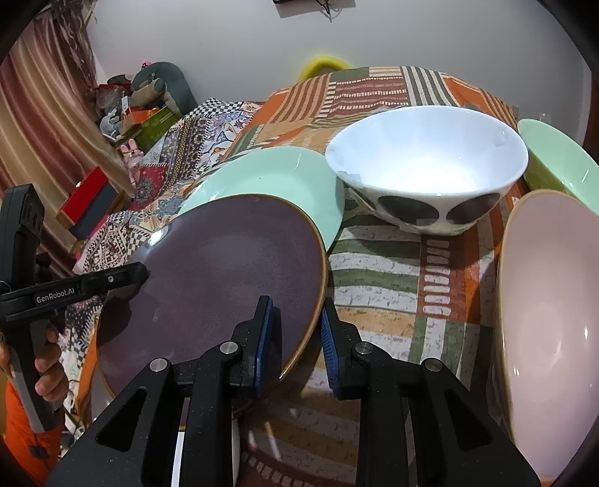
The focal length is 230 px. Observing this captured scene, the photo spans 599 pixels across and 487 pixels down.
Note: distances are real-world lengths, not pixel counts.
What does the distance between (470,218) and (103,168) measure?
5.944 ft

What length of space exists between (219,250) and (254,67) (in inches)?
56.41

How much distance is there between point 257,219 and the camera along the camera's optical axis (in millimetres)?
177

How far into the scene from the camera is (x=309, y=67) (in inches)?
40.07

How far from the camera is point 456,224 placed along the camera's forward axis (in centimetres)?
10.2

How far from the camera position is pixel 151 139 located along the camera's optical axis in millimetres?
1099

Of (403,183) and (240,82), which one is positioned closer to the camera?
(403,183)

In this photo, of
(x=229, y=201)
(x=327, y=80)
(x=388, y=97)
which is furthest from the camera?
(x=327, y=80)

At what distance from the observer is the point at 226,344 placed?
3.11 inches

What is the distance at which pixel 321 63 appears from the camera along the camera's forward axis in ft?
3.24

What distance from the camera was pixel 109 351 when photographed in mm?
126

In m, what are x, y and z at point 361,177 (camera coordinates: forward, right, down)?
(0.158, 0.049, -0.052)

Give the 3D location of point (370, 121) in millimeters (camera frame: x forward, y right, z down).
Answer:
(173, 68, -112)

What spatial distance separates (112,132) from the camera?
3.599 ft

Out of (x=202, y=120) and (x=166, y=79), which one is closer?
(x=202, y=120)

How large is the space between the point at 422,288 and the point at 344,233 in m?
0.07

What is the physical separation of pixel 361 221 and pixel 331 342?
10.2 cm

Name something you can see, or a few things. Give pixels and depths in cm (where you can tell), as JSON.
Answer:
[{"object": "green bowl", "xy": [557, 161]}, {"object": "mint green plate", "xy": [269, 184], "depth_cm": 23.6}, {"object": "striped patchwork cloth", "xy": [389, 284], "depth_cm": 12.4}, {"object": "dark purple plate", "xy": [224, 277], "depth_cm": 16.4}, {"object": "pink bowl", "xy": [551, 311]}]
